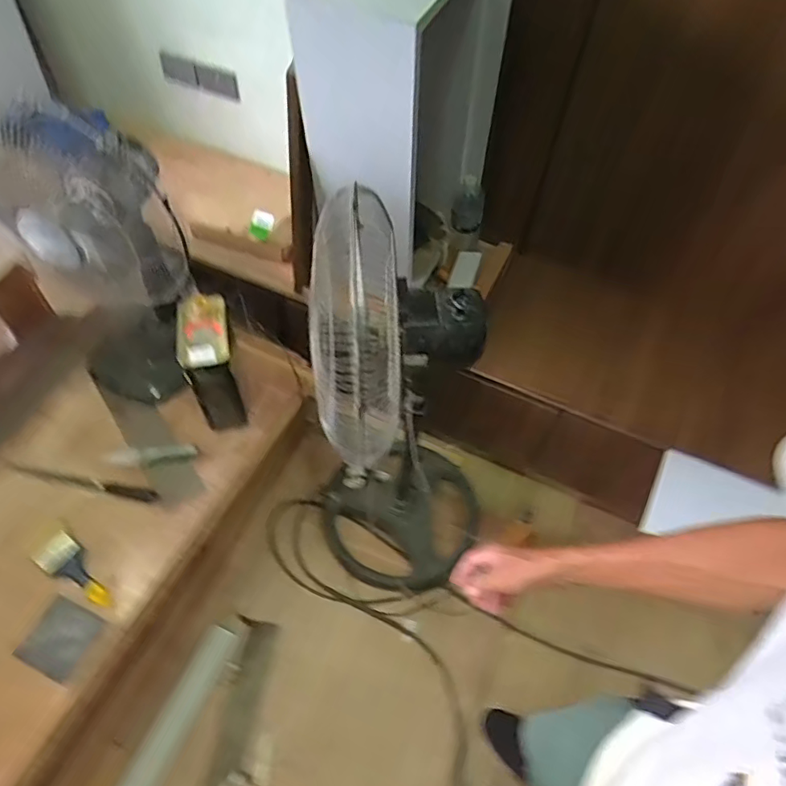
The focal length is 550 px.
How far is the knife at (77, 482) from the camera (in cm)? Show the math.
Opposite edges: (13, 470), (159, 497)
Actual size across the line of sight ≈ 29.3 cm
Apparent size = √((159 - 13)² + (497 - 470)²) = 148 px
Depth = focal length · actual size / apparent size = 550 · 29.3 / 148 = 108.9 cm
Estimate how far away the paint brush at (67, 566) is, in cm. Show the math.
Opposite edges: (46, 541), (111, 606)
Actual size across the line of sight ≈ 16.7 cm
Apparent size = √((111 - 46)² + (606 - 541)²) = 92 px
Depth = focal length · actual size / apparent size = 550 · 16.7 / 92 = 99.8 cm
